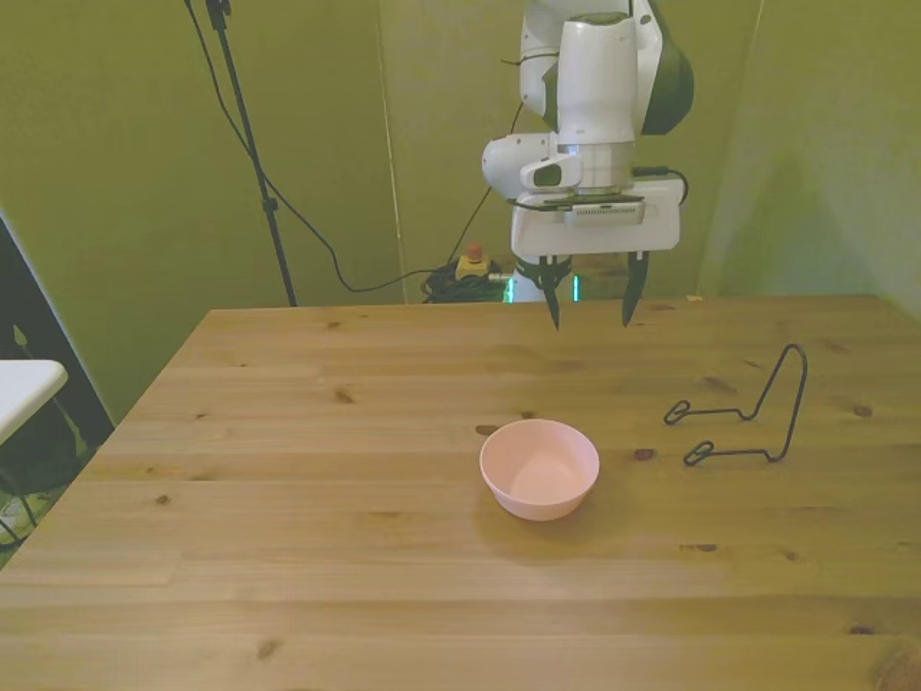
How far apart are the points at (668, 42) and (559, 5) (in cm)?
18.1
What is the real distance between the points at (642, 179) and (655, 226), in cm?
5.7
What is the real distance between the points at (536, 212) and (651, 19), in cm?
29.8
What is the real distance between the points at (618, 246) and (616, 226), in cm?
2.4
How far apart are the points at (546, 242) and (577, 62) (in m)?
0.192
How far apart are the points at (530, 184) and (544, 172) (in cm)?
2.1
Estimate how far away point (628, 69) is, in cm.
58.7
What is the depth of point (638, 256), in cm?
68.5
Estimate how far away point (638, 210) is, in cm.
66.1
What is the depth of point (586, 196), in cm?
64.7
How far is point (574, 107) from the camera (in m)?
0.609
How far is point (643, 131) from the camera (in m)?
0.705
